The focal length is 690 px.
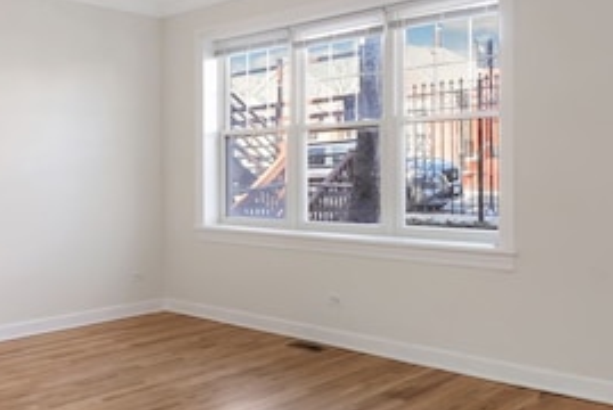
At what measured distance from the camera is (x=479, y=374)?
422cm

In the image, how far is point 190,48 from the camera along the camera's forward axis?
19.0 feet

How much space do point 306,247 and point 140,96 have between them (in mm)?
2033

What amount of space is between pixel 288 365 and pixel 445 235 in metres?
1.29

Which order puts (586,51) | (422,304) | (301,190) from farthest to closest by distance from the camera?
(301,190) → (422,304) → (586,51)

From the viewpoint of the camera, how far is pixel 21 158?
5026mm

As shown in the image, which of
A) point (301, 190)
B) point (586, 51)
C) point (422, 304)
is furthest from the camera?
point (301, 190)

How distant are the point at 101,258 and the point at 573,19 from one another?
12.7ft

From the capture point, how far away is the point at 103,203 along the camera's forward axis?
561cm

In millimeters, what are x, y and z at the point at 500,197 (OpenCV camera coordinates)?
(1107, -56, 4141)

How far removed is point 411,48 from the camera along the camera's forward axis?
464cm

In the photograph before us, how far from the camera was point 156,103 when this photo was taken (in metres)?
5.99

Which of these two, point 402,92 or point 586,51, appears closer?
point 586,51

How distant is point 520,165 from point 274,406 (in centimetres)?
191

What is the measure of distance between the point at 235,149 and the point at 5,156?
185 centimetres

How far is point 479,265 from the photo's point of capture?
4.19 metres

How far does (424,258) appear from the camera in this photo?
4.43 metres

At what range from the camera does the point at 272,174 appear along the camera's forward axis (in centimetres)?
554

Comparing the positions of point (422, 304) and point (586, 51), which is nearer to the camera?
point (586, 51)

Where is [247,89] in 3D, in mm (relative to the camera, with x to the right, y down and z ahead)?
(-502, -961, 5689)

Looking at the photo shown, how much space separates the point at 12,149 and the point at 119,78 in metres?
1.13

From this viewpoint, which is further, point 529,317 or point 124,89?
point 124,89

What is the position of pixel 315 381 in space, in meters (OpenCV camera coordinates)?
(0.04, 1.02, 4.12)
